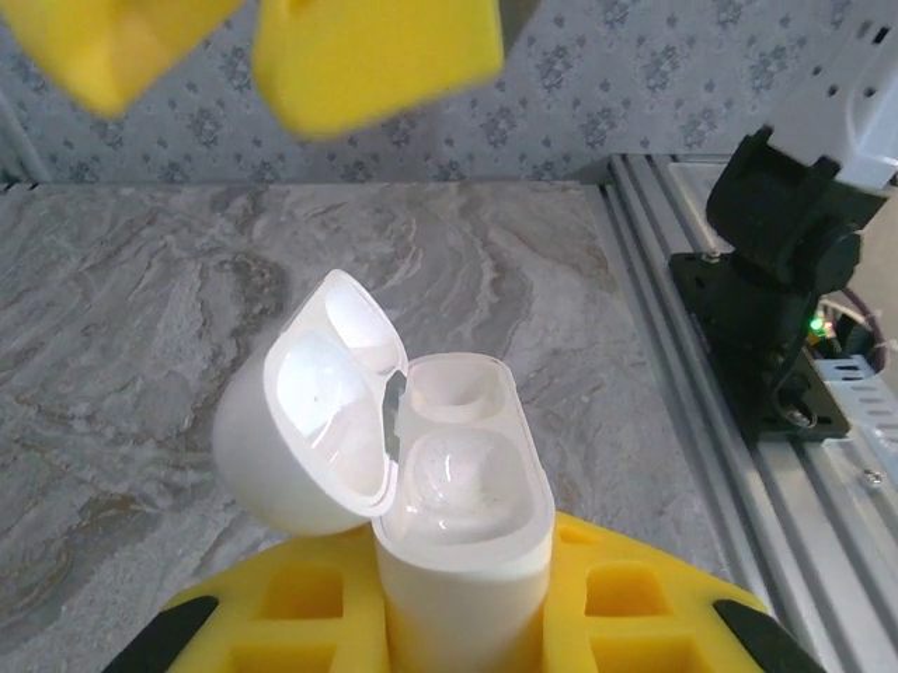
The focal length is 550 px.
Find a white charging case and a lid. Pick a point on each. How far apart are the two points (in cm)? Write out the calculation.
White charging case: at (463, 522), depth ≈ 6.0 cm
Lid: at (312, 410), depth ≈ 6.4 cm
Offset across the image ≈ 2.1 cm
Depth offset = 6.4 - 6.0 = 0.4 cm
Straight-line distance = sqrt(offset across the image^2 + depth offset^2) = sqrt(2.1^2 + 0.4^2) = 2.1 cm
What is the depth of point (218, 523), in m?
0.32
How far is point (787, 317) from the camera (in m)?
0.37
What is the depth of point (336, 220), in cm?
54.9
